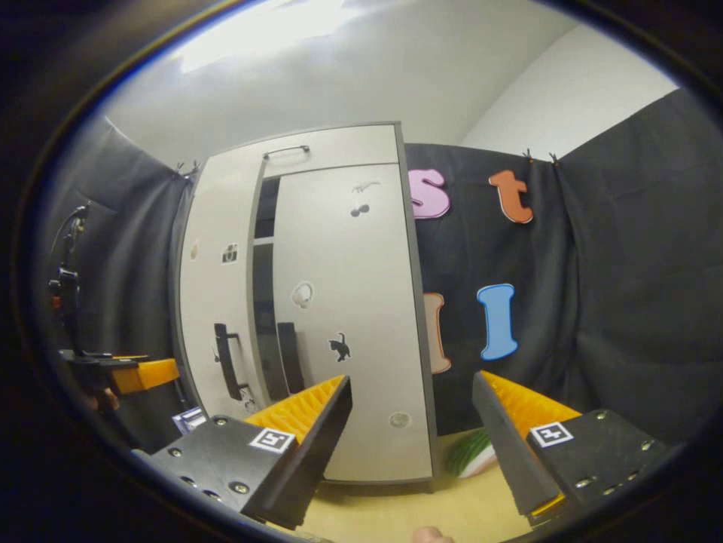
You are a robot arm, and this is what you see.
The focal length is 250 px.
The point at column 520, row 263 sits 79.4 centimetres from the camera.
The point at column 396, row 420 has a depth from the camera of 38.0 centimetres.
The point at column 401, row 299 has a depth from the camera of 42.3 centimetres.
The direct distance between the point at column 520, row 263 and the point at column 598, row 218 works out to 44.1 centimetres.
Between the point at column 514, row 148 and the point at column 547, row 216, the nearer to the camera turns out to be the point at column 547, row 216.
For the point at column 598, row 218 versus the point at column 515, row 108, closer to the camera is the point at column 598, row 218.
